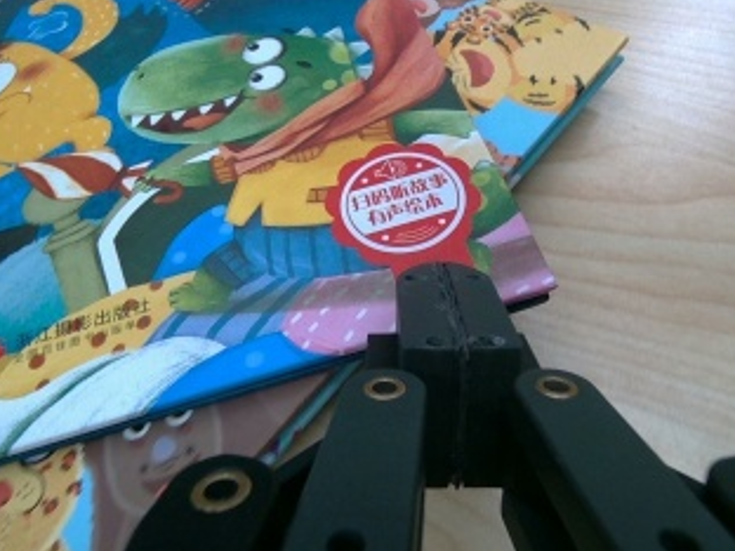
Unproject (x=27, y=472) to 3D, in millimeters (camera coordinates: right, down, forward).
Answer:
(-64, 37, 99)

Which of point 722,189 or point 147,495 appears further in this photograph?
point 722,189

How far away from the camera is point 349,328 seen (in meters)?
0.098

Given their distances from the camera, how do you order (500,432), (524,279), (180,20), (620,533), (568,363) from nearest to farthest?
(620,533)
(500,432)
(524,279)
(568,363)
(180,20)

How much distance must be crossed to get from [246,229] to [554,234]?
0.293ft

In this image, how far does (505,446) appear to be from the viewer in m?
0.076

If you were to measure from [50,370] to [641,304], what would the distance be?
14.2cm

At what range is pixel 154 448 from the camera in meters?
0.098

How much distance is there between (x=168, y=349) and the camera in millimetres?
102

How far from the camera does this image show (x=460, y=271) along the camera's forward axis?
0.098 meters

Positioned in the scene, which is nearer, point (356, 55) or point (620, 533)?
point (620, 533)

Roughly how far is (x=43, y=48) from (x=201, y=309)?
14.1 cm

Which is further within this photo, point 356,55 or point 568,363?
point 356,55

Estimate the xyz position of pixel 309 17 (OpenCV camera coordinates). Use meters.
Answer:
(-0.018, -0.083, 0.166)

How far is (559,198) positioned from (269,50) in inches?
3.97

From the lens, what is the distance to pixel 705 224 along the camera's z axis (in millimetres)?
144

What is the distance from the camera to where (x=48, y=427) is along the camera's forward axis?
99 mm

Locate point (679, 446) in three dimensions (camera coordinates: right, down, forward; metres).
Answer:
(0.074, 0.040, 0.116)

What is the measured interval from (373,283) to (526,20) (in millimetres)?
119

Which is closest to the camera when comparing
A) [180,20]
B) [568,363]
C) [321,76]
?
[568,363]

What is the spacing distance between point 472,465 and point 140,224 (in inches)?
3.76

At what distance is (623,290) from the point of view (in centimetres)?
13.8

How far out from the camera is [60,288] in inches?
4.75
